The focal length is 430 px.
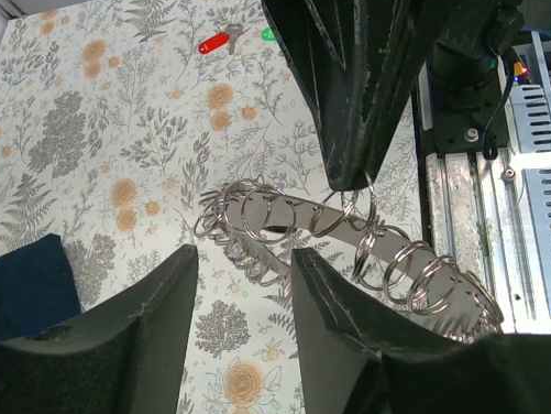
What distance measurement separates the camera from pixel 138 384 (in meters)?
0.069

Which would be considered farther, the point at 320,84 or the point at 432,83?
the point at 432,83

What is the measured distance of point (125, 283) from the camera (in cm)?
50.7

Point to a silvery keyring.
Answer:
(321, 220)

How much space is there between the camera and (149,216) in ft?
1.749

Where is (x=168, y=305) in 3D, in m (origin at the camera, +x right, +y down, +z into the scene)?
(-0.024, 0.022, 0.095)

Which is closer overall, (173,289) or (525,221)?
(173,289)

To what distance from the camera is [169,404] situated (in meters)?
0.098

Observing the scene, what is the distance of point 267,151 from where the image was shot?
522 mm

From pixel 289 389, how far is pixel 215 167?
0.882ft

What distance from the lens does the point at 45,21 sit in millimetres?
745

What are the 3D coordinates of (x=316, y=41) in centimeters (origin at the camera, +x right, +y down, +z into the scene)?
(1.4, -5.8, 14.9)

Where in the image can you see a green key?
[268,35]

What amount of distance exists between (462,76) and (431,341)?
44.4 centimetres

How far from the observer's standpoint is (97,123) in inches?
24.20

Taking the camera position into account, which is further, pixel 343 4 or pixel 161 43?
pixel 161 43

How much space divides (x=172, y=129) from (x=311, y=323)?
1.682 feet

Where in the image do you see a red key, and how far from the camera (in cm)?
[215, 43], 60.7 cm

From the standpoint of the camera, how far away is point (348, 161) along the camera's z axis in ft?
0.445

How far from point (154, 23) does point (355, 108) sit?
63.2 cm
